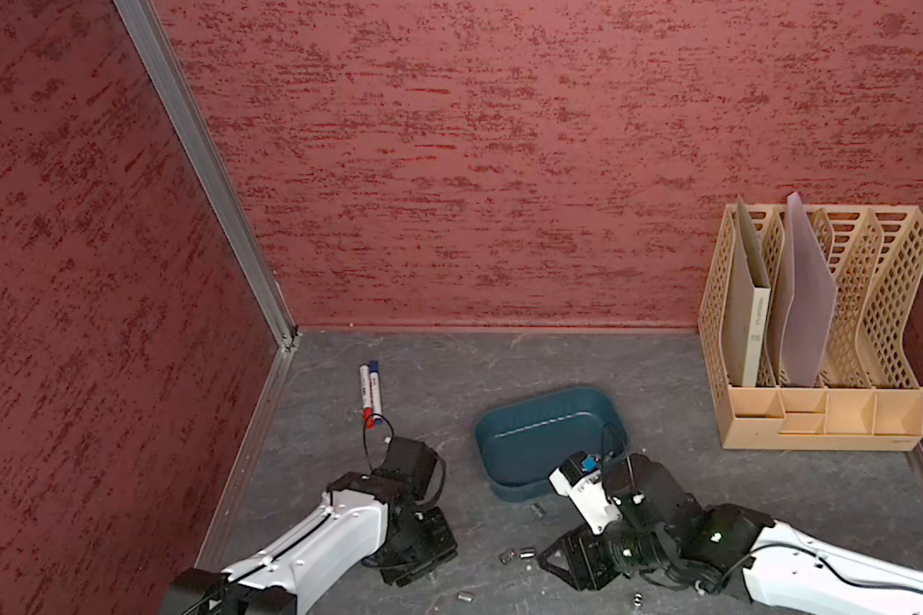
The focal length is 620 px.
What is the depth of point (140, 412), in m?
0.837
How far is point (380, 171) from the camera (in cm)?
99.6
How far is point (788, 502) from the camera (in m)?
0.998
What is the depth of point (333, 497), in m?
0.621
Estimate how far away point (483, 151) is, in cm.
96.6
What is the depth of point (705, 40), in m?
0.838
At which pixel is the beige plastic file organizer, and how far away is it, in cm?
(873, 398), 102.1 cm
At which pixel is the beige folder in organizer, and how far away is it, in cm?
(749, 287), 88.0 cm
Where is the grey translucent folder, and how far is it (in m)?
(804, 316), 1.050 m
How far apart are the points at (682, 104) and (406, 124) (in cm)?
41.4
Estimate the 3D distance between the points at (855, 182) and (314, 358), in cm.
101.2
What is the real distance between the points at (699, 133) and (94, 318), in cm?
86.3
